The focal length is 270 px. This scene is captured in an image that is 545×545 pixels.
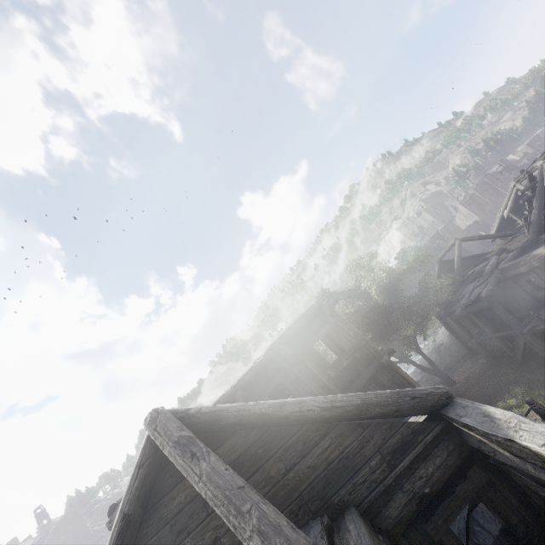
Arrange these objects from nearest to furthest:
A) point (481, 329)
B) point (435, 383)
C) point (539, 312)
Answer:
point (539, 312) < point (481, 329) < point (435, 383)

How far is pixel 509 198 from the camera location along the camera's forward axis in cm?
2939

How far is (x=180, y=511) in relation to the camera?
465cm

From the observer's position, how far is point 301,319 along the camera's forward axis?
33.6 ft

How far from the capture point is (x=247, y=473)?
15.5ft

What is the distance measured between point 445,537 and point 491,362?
21.4 metres

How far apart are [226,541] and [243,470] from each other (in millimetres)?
1013

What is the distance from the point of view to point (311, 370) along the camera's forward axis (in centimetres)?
965

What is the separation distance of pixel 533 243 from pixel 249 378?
66.8 feet

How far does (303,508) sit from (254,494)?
208 centimetres

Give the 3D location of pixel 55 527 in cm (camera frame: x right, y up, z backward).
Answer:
(-5751, -6768, -7231)

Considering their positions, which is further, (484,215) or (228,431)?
(484,215)

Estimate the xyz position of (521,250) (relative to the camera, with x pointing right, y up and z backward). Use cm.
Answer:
(1701, 148, -1861)

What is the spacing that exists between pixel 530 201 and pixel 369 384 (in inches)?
673

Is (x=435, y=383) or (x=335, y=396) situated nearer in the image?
(x=335, y=396)

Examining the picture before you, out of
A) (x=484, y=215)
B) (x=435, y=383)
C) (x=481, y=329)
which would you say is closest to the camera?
(x=481, y=329)

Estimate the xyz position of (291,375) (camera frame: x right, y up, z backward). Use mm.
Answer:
(677, -3654, -9625)

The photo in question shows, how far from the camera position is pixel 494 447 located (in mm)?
3873

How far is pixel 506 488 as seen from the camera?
4555mm

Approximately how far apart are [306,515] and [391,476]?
1.54 meters

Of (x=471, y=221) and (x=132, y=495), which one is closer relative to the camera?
(x=132, y=495)

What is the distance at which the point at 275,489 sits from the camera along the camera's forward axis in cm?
462

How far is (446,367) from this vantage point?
27.3m
